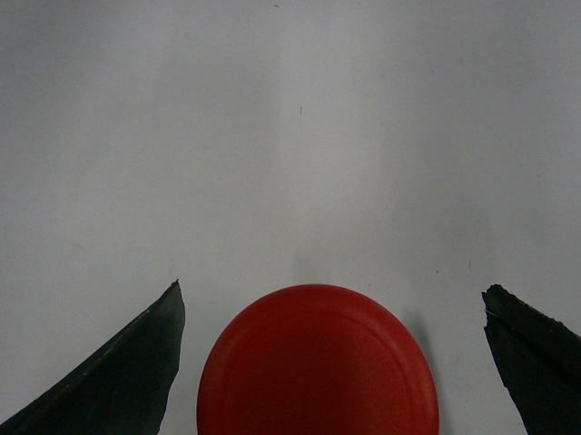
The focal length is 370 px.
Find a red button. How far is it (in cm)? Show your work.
Location: (315, 360)
Edge pixels: (208, 359), (424, 359)
Span in pixels = 424 - 208 = 216 px
Actual span ≈ 4.0 cm
Depth = focal length * actual span / span in pixels = 370 * 4.0 / 216 = 6.9 cm
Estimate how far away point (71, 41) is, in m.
0.183
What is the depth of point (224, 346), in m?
0.068
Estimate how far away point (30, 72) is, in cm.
17.8
